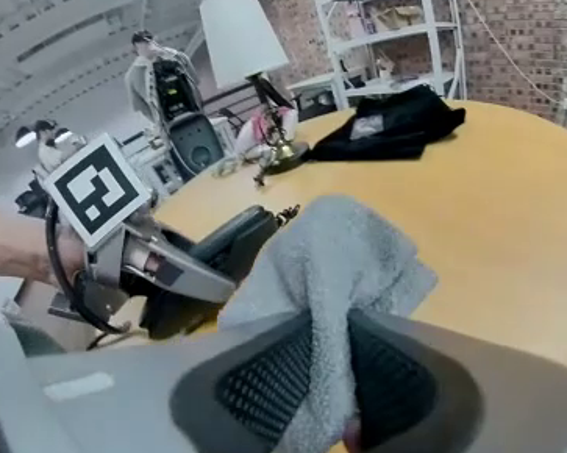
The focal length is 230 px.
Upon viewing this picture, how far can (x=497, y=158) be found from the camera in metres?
0.265

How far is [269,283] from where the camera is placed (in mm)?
131

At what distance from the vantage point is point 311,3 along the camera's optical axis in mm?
2147

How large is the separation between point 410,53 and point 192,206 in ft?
7.791

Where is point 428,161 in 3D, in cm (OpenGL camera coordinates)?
(24.2, 10.6, -33.4)

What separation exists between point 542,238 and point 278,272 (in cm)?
26.0

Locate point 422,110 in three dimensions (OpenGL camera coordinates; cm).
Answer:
(31.3, 26.5, -43.4)

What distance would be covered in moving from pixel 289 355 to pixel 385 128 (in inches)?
19.46

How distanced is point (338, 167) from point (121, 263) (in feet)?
1.235

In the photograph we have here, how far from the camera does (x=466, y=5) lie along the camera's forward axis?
1.003 metres

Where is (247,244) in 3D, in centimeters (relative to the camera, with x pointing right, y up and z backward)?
(-3.9, -2.0, -26.3)

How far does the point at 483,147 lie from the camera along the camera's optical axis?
0.299 m

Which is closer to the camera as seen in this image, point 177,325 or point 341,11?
point 177,325

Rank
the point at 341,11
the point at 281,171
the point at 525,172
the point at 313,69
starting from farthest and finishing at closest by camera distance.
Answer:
the point at 313,69, the point at 341,11, the point at 281,171, the point at 525,172

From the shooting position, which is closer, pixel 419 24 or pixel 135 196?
pixel 135 196

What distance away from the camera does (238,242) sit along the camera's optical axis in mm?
258

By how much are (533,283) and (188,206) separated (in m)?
0.639

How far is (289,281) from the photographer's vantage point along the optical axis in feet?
0.409

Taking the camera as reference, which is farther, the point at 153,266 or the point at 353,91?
the point at 353,91

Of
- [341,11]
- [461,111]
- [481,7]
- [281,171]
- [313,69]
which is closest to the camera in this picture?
[461,111]

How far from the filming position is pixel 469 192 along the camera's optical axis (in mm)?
244

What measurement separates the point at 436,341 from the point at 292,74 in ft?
13.094

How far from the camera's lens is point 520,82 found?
1.049 m
